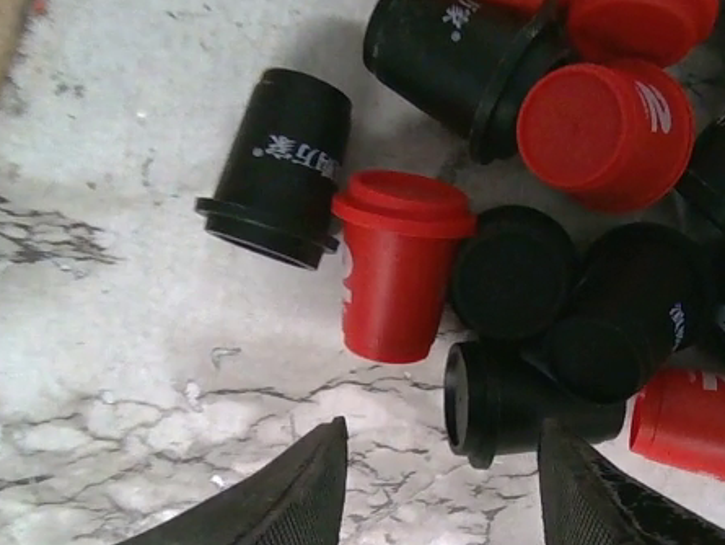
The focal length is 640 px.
the black pod at column 269, row 208 side-to-side offset from the jaws (millimeters; count left as positive) = 37
the black pod at column 269, row 208 forward distance from tips along the approach axis (millimeters) = 42
